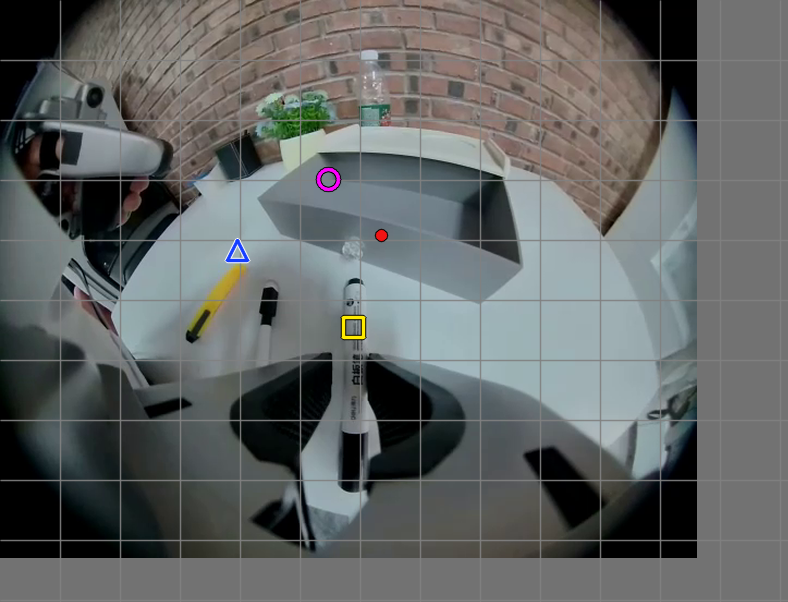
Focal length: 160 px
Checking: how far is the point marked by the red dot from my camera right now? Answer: 4.4 in
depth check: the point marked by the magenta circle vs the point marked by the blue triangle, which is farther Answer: the point marked by the magenta circle
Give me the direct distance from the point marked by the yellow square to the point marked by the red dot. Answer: 2.6 in
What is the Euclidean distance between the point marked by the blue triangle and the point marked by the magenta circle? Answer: 6.7 in
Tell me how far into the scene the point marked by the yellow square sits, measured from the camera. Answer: 4.4 in
